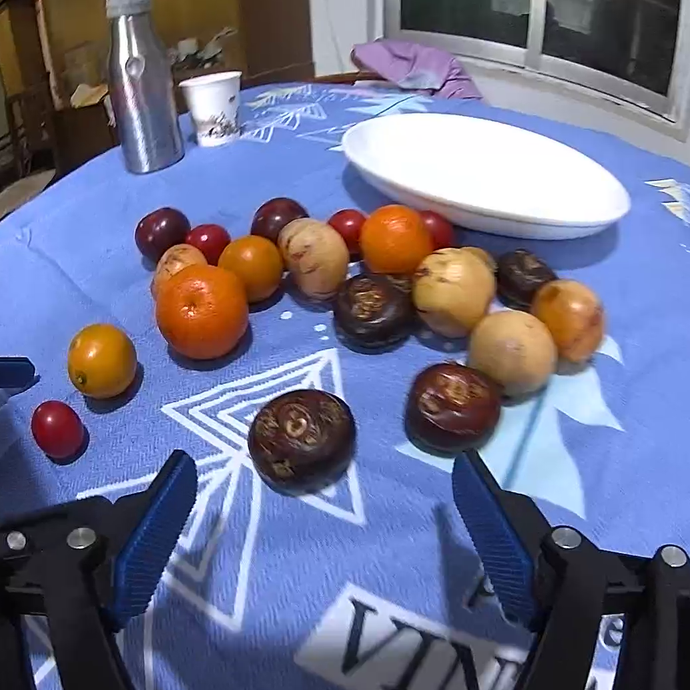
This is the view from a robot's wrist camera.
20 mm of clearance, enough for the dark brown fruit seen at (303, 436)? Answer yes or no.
No.
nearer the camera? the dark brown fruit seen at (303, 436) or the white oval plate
dark brown fruit
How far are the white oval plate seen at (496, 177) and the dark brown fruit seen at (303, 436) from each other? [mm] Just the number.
319
